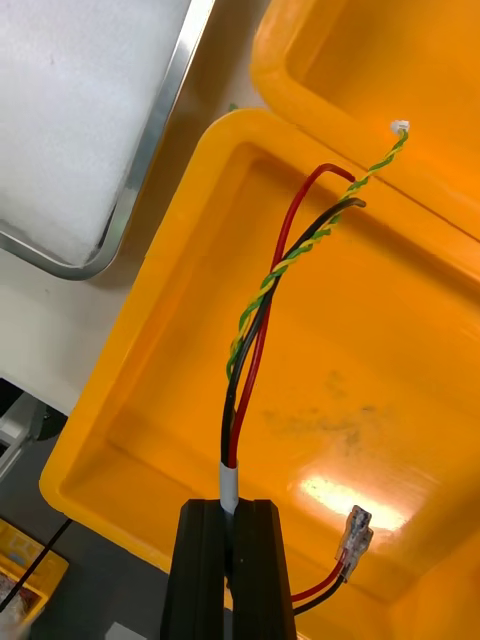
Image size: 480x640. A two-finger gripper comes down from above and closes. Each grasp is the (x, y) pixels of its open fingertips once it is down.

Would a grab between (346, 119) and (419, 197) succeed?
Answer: Yes

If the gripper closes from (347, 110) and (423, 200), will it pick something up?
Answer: Yes

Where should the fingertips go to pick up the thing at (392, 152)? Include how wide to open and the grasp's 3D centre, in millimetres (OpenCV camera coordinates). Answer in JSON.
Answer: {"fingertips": [[363, 136], [404, 181]], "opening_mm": 27, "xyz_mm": [68, -71, 174]}

